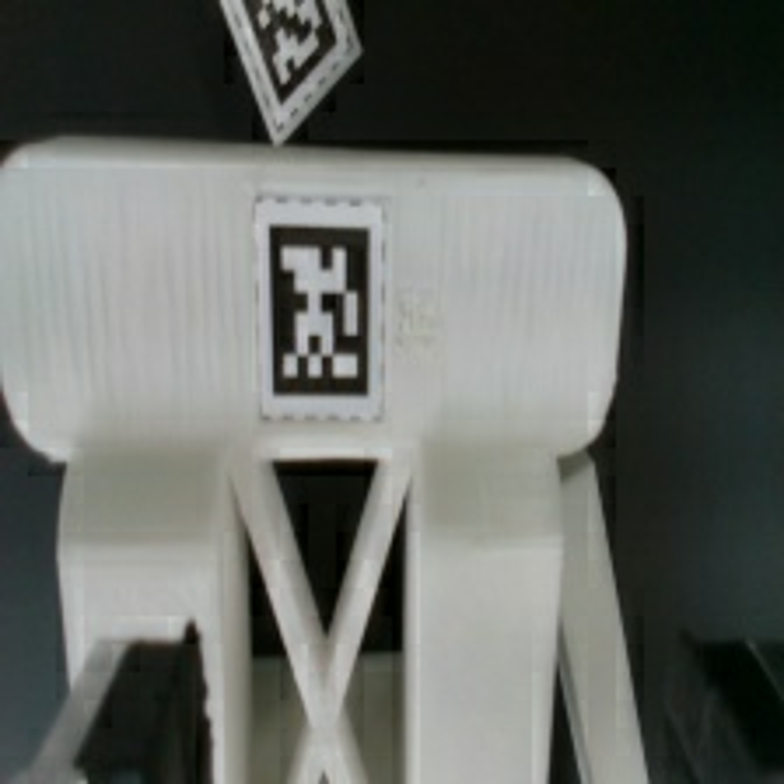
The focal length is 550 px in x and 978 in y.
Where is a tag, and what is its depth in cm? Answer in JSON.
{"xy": [292, 54], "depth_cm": 16.0}
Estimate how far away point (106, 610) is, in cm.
11.2
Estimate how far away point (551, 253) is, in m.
0.116
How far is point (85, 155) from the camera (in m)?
0.106
